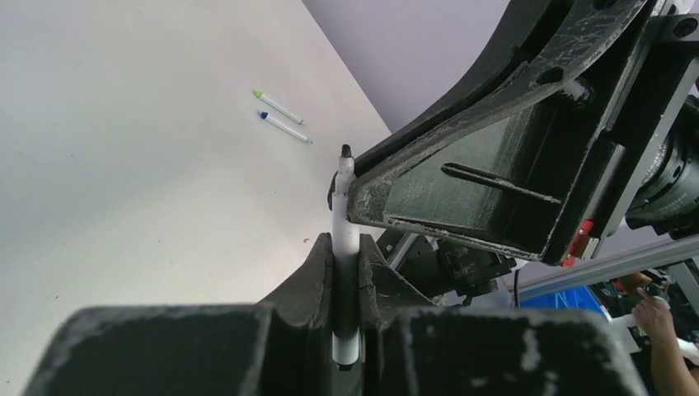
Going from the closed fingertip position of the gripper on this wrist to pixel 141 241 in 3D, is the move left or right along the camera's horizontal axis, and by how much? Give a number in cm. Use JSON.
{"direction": "left", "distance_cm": 17.5}

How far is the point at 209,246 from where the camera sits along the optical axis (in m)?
0.34

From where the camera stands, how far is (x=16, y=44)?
0.29 metres

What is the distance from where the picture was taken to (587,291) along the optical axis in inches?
39.97

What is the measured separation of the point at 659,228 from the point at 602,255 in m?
0.60

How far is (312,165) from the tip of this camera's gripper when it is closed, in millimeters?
368

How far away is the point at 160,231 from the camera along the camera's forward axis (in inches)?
12.21

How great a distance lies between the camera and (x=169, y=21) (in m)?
0.43

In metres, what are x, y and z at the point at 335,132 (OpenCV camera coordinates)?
(-0.026, -0.112, 0.591)

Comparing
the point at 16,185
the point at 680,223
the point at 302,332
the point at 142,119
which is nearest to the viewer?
the point at 302,332

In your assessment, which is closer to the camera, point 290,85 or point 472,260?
point 472,260

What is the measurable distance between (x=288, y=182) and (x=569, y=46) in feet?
1.21

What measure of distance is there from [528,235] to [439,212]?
1.61 inches

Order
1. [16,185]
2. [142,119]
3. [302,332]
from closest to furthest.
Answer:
[302,332], [16,185], [142,119]

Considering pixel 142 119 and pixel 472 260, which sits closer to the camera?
pixel 142 119

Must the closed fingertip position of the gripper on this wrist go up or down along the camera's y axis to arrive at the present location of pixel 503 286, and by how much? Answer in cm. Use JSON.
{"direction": "down", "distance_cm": 17.6}

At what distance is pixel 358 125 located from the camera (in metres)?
0.66

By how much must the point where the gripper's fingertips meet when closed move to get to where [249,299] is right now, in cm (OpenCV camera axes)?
(-9.8, 7.8, 19.3)

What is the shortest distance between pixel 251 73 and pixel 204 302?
33.0 centimetres

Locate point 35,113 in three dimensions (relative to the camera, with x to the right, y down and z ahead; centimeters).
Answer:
(-25.4, -6.9, 28.1)

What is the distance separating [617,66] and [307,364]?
13.9 cm

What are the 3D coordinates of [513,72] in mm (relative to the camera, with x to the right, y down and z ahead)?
(64, -50, 139)

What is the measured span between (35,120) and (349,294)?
0.33 meters

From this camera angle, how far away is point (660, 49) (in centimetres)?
12.2

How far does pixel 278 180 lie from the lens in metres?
0.44

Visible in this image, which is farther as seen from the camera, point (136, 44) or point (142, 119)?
point (136, 44)

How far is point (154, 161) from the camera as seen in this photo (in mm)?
335
